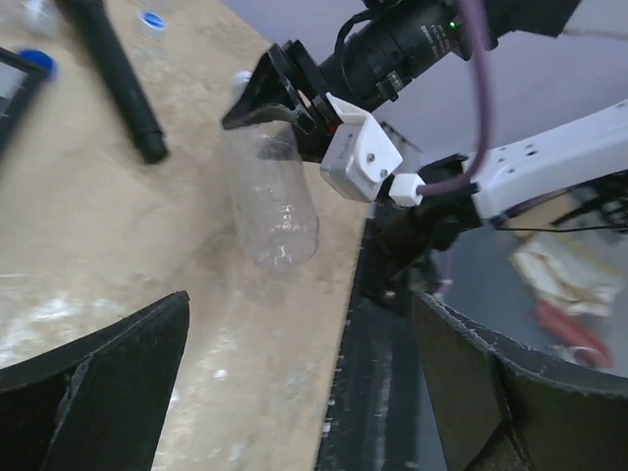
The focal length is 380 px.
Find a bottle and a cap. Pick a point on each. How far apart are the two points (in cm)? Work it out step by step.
Bottle: pixel (276, 218), depth ≈ 29.2 cm
Cap: pixel (151, 24), depth ≈ 45.8 cm
Difference in the image plane ≈ 29.8 cm
Depth difference = 45.8 - 29.2 = 16.6 cm
Total distance = sqrt(difference in the image plane^2 + depth difference^2) = sqrt(29.8^2 + 16.6^2) = 34.1 cm
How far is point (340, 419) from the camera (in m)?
0.357
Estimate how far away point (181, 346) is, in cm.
14.0
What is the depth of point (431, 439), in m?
0.405
